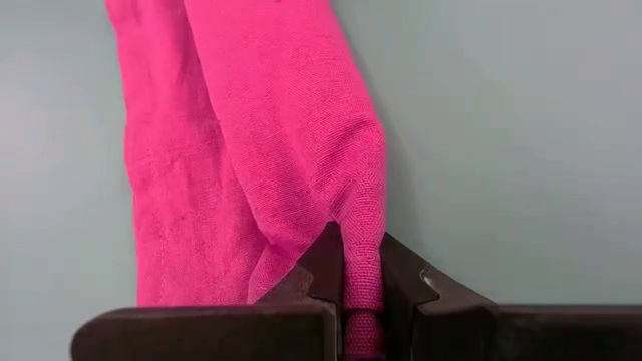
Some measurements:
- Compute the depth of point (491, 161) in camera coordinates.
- approx. 0.144m
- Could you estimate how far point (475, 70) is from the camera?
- approx. 0.163m
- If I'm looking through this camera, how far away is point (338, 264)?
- approx. 0.075m
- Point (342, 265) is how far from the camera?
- approx. 0.077m
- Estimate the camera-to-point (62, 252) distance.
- approx. 0.178m
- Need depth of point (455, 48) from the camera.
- approx. 0.170m
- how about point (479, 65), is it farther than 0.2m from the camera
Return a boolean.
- false
